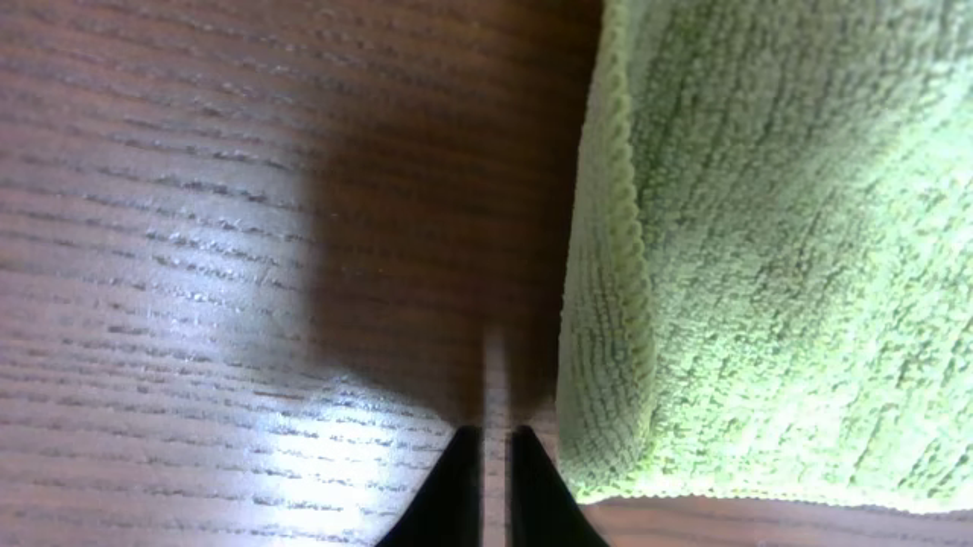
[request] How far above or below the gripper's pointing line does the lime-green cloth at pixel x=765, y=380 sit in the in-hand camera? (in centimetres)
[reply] Up by 0.7 cm.
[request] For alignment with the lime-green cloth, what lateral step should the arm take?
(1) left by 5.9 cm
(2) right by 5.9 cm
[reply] (2) right by 5.9 cm
